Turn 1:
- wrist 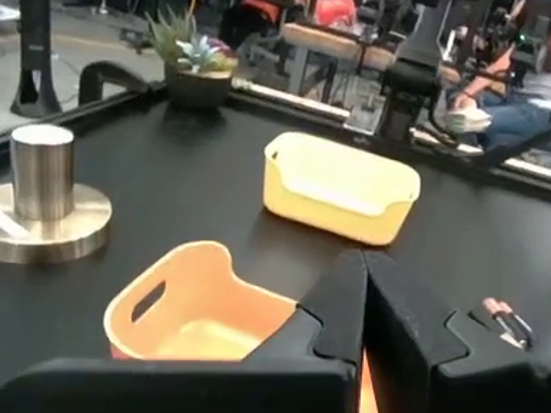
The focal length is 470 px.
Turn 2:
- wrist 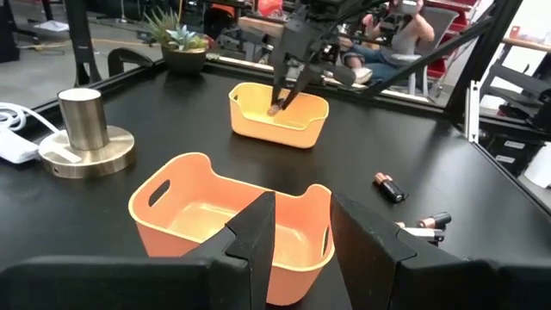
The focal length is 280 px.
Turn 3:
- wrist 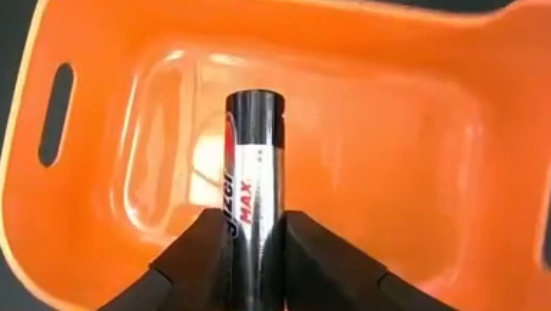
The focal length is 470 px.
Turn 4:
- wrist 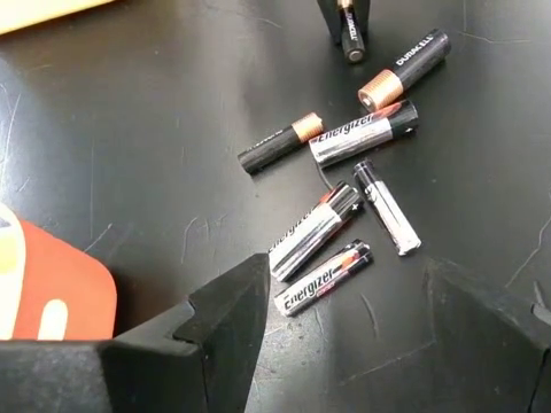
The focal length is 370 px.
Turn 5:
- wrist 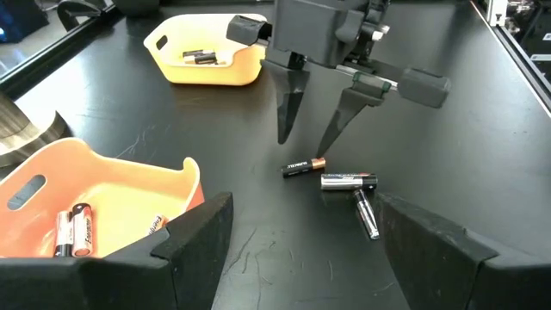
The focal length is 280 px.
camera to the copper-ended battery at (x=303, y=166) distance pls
28.0 cm
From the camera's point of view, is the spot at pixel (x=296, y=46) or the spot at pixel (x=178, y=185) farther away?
the spot at pixel (x=178, y=185)
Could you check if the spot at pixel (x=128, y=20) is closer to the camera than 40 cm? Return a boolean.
false
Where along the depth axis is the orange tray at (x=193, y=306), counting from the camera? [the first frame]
30.2 cm
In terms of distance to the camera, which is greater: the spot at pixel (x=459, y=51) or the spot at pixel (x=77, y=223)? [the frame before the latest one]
the spot at pixel (x=77, y=223)
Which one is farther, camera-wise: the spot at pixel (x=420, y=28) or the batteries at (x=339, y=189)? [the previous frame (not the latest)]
the spot at pixel (x=420, y=28)
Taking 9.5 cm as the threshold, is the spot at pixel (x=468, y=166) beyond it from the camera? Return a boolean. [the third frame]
true
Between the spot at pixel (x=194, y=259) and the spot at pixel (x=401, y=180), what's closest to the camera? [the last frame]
the spot at pixel (x=194, y=259)
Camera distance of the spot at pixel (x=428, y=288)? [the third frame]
17.1 cm
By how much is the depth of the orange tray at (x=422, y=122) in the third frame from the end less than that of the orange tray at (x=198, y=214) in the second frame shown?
10.7 cm
